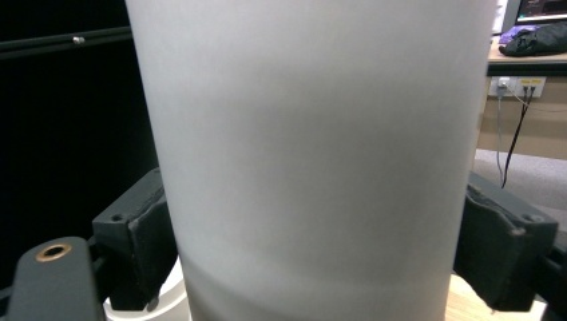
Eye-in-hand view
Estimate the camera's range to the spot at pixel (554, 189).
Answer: About 61 inches
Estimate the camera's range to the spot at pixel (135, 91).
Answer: About 40 inches
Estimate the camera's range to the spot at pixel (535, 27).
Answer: About 48 inches
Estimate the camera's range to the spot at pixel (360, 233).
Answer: About 2 inches
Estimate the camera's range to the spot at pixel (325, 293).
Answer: About 2 inches
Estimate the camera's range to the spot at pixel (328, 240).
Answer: About 2 inches
